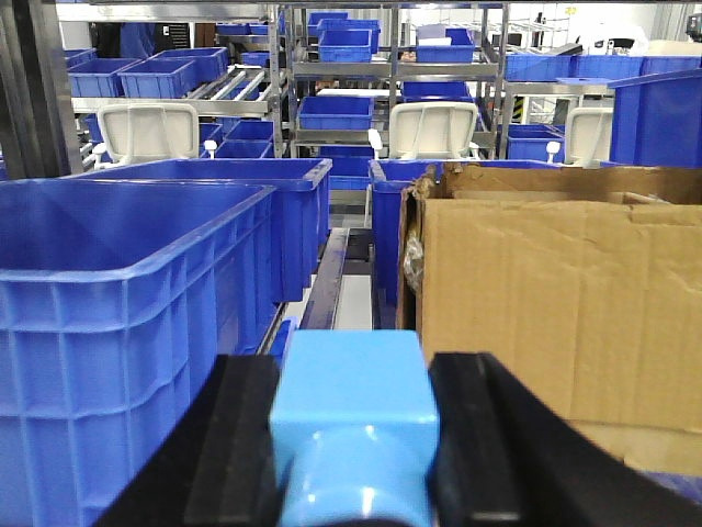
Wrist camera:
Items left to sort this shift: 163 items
Operator: The cardboard box located at column 559, row 307 from the light blue block located at column 351, row 373, distance? A rough figure will do.
Robot: 31 cm
Operator: Estimate the distance from the camera to the light blue block located at column 351, row 373. A rough figure will do.
Robot: 10 cm
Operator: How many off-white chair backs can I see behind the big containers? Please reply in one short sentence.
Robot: There are three off-white chair backs.
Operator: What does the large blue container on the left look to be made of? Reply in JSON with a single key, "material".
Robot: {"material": "plastic"}
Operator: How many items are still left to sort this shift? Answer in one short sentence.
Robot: There are 163 items left to sort.
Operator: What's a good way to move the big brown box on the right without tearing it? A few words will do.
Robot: Support it from underneath.
